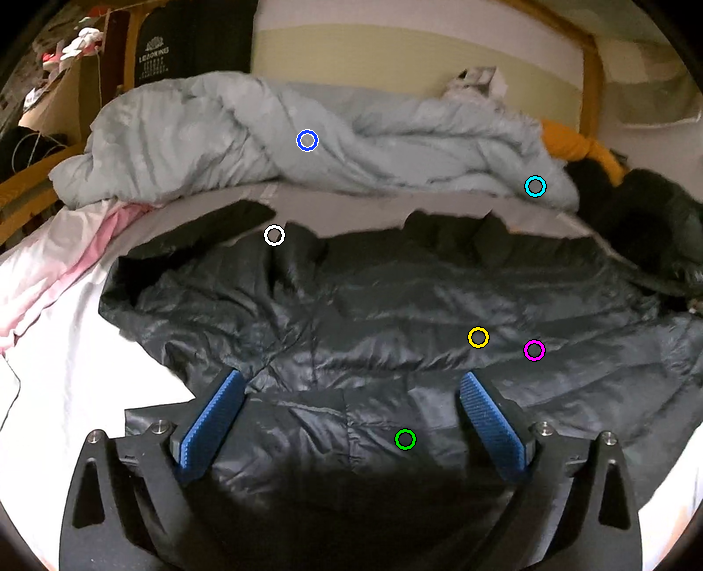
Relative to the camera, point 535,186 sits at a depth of 56.8 centimetres.
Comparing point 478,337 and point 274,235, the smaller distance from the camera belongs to point 478,337.
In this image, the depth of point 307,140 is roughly 46.4 centimetres.
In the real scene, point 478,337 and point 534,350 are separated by 5.5 centimetres, point to point.
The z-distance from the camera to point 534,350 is 18.6 centimetres.
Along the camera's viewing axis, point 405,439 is 10.6 centimetres out.
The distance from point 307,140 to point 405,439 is 52.0 centimetres.
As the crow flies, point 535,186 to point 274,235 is 68.0 centimetres.
